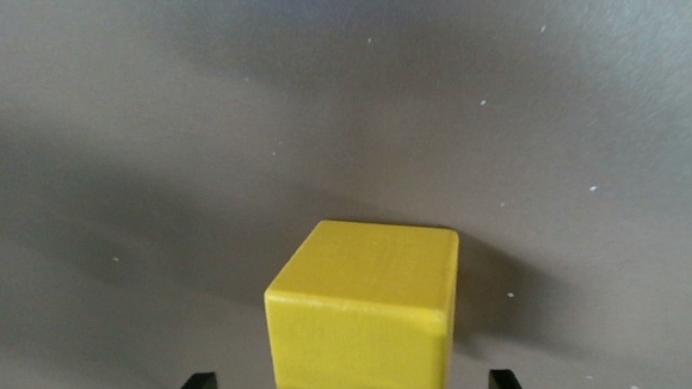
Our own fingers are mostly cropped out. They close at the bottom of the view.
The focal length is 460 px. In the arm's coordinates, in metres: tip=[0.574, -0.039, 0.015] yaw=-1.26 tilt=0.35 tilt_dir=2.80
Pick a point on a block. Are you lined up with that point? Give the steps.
Block: at (359, 307)
Spot straight below the gripper: (354, 381)
Offset right in the image: about 0.010 m
Offset up in the image: about 0.047 m
Image right, in the arm's axes = (cos(yaw), sin(yaw)) = (cos(-1.26), sin(-1.26)) = (0.306, -0.952)
Image up, in the arm's axes = (-sin(yaw), cos(yaw)) = (0.952, 0.306)
Move = offset right * image right + offset up * image up = 0.010 * (0.306, -0.952) + 0.047 * (0.952, 0.306) = (0.048, 0.005) m
New position = tip + move = (0.574, -0.039) + (0.048, 0.005) = (0.622, -0.034) m
Distance to move = sqrt(0.048^2 + 0.005^2) = 0.048 m
Lined up (within 0.02 m)? 0.048 >= 0.02, so no
